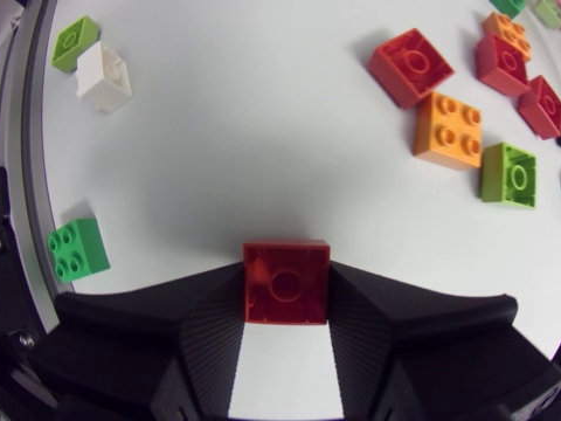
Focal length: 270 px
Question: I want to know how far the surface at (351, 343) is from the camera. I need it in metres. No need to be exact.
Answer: 0.07 m

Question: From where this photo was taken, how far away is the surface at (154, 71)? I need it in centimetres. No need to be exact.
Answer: 13 cm

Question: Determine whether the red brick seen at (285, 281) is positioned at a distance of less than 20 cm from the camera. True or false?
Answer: true

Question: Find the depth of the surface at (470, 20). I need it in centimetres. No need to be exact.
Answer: 12 cm

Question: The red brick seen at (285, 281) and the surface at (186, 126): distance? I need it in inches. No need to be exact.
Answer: 4 in

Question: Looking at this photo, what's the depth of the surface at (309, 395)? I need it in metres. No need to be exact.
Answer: 0.13 m

